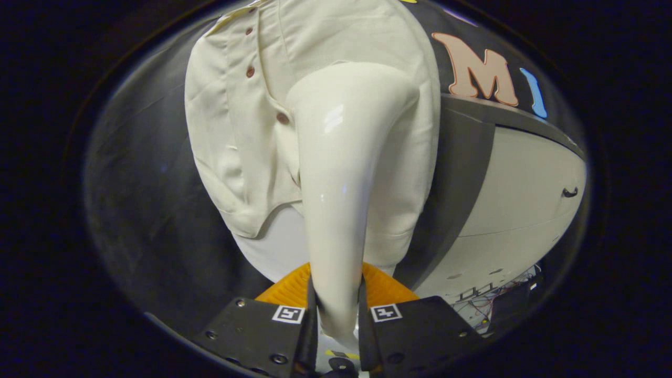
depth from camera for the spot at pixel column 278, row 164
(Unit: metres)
~0.180 metres.
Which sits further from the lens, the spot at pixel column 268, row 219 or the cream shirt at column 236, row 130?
The spot at pixel column 268, row 219.
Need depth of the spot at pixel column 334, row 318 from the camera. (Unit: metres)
~0.093 metres.
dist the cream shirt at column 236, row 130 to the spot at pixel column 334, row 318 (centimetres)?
~23.4 centimetres.
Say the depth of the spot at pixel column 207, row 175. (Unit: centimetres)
~22.0 centimetres.
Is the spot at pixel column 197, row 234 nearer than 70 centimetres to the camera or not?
Yes.
